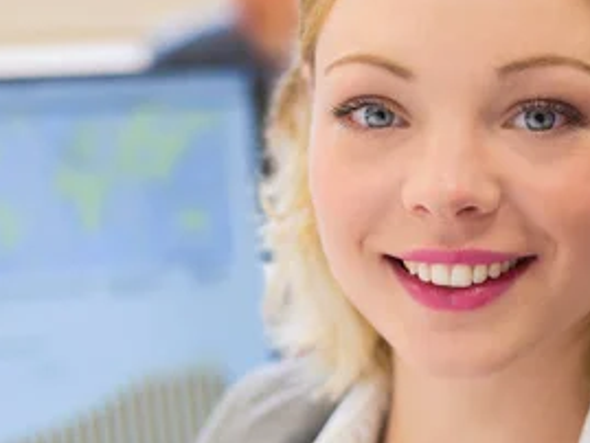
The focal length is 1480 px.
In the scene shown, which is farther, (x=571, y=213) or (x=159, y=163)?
(x=159, y=163)

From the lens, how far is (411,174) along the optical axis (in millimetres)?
792

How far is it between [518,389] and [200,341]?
1.36ft

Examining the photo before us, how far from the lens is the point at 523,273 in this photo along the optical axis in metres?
0.79

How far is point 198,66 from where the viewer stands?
3.97 feet

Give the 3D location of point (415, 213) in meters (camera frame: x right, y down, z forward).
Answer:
(0.06, 0.00, 0.79)

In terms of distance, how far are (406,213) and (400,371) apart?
167mm

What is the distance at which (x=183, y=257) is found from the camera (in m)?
1.21

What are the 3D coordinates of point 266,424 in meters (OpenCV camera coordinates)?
(-0.02, 0.14, 1.03)

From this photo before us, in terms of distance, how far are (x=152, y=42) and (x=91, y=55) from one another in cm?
13

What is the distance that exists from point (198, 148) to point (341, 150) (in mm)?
404

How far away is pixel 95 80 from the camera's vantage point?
3.89ft

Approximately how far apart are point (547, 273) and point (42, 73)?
53 cm

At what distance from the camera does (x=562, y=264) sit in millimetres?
787

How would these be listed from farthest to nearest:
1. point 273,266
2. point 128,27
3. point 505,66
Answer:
point 128,27, point 273,266, point 505,66

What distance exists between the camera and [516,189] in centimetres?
77

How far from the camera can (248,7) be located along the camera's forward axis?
2.63 m

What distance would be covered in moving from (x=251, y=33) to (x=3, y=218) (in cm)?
154

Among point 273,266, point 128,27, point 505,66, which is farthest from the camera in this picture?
point 128,27

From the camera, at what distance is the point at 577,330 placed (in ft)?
2.83

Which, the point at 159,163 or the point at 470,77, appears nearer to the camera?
the point at 470,77

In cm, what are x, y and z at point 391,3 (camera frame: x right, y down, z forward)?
(5, -12, 80)

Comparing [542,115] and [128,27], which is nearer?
[542,115]
